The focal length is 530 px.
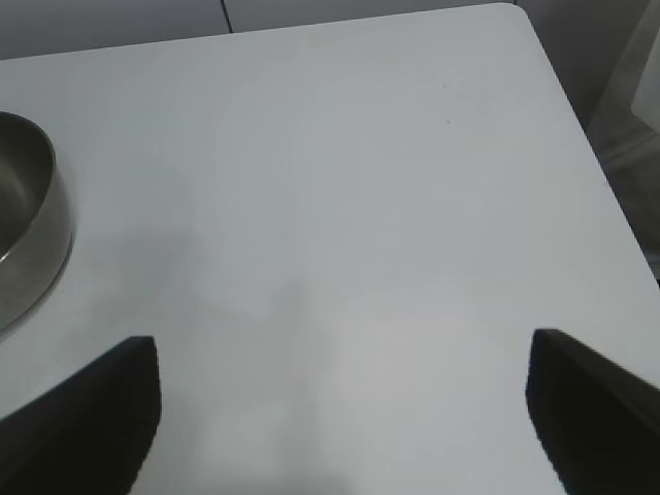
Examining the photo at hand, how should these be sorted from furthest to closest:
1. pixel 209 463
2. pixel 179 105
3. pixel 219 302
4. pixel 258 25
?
pixel 258 25 → pixel 179 105 → pixel 219 302 → pixel 209 463

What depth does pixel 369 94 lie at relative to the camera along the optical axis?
540 mm

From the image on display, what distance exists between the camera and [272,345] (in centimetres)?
37.1

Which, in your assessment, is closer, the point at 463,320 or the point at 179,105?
the point at 463,320

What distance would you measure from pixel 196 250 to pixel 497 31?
41.1cm

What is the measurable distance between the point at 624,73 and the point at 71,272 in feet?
2.19

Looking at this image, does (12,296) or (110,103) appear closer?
(12,296)

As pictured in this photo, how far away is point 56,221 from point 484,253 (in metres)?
0.32

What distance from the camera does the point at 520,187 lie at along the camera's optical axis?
45.3cm

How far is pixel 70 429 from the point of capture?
85 mm

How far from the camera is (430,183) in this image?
0.46m

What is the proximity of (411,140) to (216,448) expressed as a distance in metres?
0.31

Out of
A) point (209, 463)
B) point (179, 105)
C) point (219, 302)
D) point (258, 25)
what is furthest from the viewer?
point (258, 25)

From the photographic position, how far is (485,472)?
0.31 m

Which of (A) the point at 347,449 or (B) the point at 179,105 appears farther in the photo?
(B) the point at 179,105

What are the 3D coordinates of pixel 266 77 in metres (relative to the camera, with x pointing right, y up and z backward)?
(-0.071, 0.169, -0.565)

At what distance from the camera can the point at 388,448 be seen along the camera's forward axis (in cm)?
32.3

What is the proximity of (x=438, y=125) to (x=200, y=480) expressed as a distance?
36.2 cm

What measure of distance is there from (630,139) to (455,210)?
0.36m

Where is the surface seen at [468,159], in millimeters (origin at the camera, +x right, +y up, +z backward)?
(122, 69, -477)

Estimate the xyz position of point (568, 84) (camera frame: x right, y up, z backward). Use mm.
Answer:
(333, 215, -755)

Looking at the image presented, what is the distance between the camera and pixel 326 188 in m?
0.47

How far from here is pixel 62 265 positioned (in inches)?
16.15
